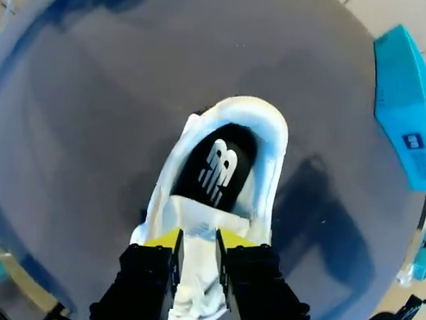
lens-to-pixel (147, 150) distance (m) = 0.202
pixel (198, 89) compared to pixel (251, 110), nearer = pixel (251, 110)
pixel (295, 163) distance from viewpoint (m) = 0.229
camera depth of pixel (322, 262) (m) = 0.240
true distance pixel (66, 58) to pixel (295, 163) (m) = 0.376
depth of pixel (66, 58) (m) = 0.182
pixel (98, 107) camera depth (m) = 0.192
